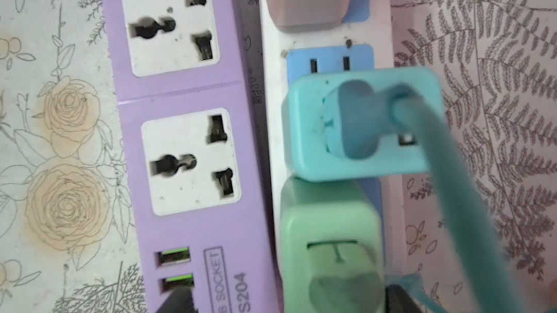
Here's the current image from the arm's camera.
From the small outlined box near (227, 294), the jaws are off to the right as seen in the photo.
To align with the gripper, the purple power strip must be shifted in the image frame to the right.
